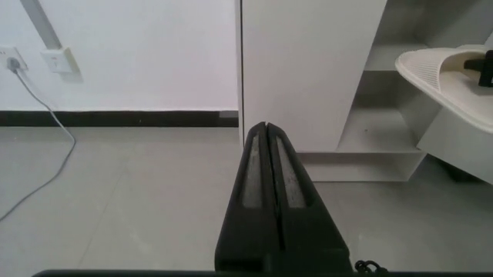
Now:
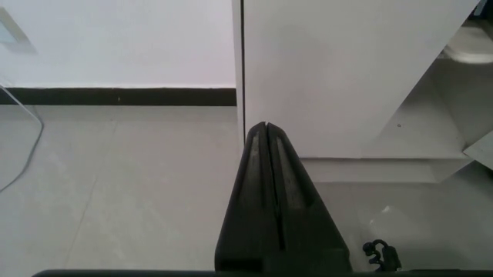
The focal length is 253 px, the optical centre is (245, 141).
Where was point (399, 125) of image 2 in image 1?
[366, 130]
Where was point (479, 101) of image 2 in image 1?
[419, 106]
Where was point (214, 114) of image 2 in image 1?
[218, 132]
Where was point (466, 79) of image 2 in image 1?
[410, 93]
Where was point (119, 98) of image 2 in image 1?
[140, 120]
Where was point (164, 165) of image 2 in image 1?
[176, 170]
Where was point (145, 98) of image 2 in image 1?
[162, 120]
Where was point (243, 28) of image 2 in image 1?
[242, 44]
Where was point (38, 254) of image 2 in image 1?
[67, 238]
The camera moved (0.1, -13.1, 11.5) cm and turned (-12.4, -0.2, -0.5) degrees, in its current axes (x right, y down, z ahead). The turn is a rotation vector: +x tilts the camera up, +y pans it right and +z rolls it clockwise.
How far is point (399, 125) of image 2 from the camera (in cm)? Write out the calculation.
Same point in image 1: (366, 130)
Lens distortion: small
Corrected for the turn = (366, 130) rotated by (12.4, 0.2, 0.5) degrees = (371, 75)
Disparity in y = 75 - 125 = -50 px
Pixels from centre = 75 - 141 = -66 px
Depth = (focal length * move down - pixels from centre * move ahead) / disparity = (253 * (-13.1) - (-66) * 11.5) / (-50) = (-3314.3 - (-759)) / (-50) = -2555.3 / (-50) = 51.1 cm
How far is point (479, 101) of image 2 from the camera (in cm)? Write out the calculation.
Same point in image 1: (419, 106)
Lens distortion: small
Corrected for the turn = (419, 106) rotated by (12.4, 0.2, 0.5) degrees = (431, 49)
Disparity in y = 49 - 101 = -52 px
Pixels from centre = 49 - 141 = -92 px
Depth = (focal length * move down - pixels from centre * move ahead) / disparity = (253 * (-13.1) - (-92) * 11.5) / (-52) = (-3314.3 - (-1058)) / (-52) = -2256.3 / (-52) = 43.4 cm
